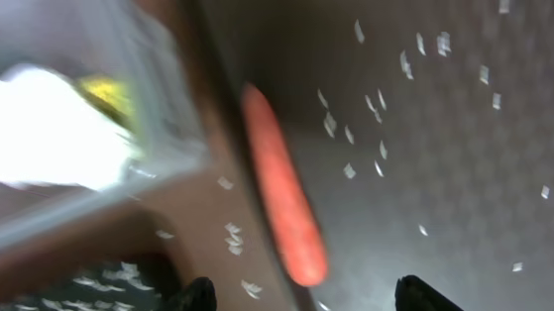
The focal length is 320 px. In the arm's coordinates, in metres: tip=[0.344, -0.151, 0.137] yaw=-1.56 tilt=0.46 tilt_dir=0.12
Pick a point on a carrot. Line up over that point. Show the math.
Carrot: at (295, 229)
Where the gripper would land: (313, 232)
Error right in the picture ≈ -0.012 m
Error up in the picture ≈ 0.002 m
Picture right, in the arm's axes = (cos(yaw), sin(yaw)) = (cos(-1.56), sin(-1.56)) = (0.011, -1.000)
Picture up, in the arm's axes = (-sin(yaw), cos(yaw)) = (1.000, 0.011)
Move = error right × picture right + error up × picture up = -0.012 × (0.011, -1.000) + 0.002 × (1.000, 0.011) = (0.002, 0.012) m
Goal = tip + move = (0.344, -0.151) + (0.002, 0.012) = (0.346, -0.139) m
Distance to move = √(0.002² + 0.012²) = 0.012 m
Lined up already (within 0.02 m)? 0.012 < 0.02, so yes
